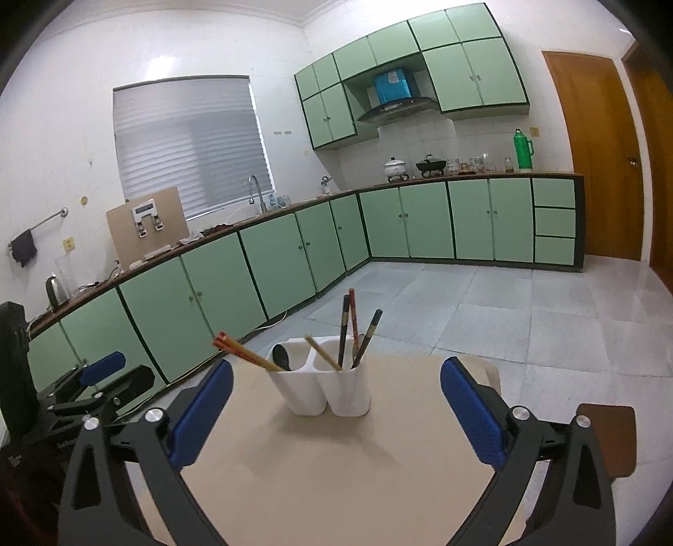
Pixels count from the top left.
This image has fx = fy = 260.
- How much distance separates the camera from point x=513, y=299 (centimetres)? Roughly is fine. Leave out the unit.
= 141
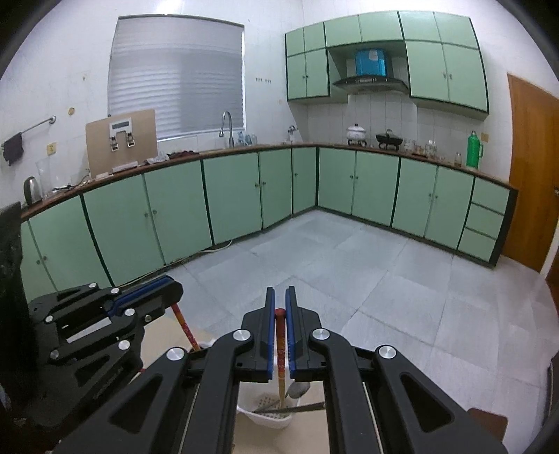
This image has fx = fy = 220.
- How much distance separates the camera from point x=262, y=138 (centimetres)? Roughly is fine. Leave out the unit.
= 231
